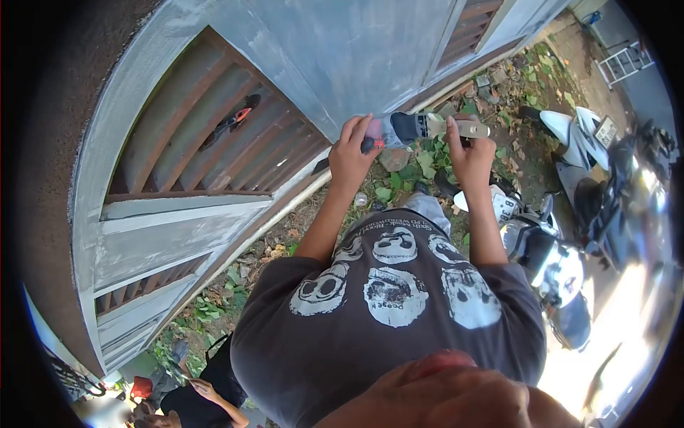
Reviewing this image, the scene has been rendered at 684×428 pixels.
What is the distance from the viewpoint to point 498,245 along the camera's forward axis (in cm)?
35.8

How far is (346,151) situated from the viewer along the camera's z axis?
1.322 feet

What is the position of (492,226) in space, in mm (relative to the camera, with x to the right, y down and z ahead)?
(255, 26, 339)

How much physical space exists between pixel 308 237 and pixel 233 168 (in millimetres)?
309

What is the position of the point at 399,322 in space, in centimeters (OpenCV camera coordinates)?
(5.4, 12.3, 21.9)

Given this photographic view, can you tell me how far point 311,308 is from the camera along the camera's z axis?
0.794 ft

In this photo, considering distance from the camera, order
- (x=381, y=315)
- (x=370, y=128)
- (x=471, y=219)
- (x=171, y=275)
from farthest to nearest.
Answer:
(x=171, y=275)
(x=370, y=128)
(x=471, y=219)
(x=381, y=315)

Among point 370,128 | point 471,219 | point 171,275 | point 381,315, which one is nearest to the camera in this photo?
point 381,315

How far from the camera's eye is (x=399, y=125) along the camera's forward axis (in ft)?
1.396

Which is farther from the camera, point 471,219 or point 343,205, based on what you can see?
point 343,205

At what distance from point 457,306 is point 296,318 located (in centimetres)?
19.4

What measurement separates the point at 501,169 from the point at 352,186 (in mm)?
1545

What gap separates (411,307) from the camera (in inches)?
9.37

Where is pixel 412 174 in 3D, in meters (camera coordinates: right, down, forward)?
(0.418, -0.259, 1.452)

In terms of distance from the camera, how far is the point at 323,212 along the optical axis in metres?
0.456

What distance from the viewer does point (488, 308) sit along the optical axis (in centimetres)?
21.6

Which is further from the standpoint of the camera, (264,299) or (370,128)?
(370,128)

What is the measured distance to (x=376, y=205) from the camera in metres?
1.527

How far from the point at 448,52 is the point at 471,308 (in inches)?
40.15

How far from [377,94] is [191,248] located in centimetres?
89.5

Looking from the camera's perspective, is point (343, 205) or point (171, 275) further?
point (171, 275)

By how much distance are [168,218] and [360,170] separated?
45.6 centimetres

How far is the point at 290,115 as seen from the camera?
1.703ft
